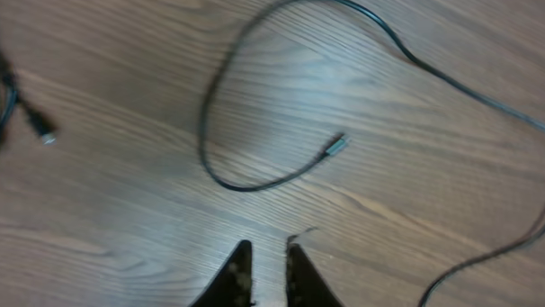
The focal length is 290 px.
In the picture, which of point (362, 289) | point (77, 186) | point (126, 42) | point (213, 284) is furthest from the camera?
point (362, 289)

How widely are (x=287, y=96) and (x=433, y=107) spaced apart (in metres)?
0.160

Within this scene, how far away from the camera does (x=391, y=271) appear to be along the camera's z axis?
14.37 inches

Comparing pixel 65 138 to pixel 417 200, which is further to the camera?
pixel 417 200

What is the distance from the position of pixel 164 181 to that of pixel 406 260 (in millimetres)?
306

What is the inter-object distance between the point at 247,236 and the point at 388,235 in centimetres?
16.9

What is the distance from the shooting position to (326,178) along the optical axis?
0.325m

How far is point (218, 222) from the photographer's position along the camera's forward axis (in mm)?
329

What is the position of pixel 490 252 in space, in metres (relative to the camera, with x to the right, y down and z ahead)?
(0.279, 0.127, 0.369)

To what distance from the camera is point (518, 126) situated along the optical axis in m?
0.326

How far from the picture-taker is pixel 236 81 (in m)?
0.290

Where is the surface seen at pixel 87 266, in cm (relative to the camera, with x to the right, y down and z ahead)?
(-21.1, 12.9, 33.1)

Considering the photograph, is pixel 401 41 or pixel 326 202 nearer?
pixel 401 41

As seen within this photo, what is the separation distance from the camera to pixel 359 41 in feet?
0.949

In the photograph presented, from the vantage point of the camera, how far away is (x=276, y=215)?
0.332 metres

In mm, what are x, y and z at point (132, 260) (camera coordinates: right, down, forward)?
(-161, 123, 334)

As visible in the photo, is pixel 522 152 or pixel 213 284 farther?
pixel 522 152

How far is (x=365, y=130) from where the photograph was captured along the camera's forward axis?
314 mm

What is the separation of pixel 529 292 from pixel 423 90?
326 millimetres

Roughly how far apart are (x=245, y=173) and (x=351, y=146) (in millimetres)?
119

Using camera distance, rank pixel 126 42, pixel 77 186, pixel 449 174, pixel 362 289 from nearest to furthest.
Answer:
pixel 126 42
pixel 77 186
pixel 449 174
pixel 362 289

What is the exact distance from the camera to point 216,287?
0.209 feet

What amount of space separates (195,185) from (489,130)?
333mm
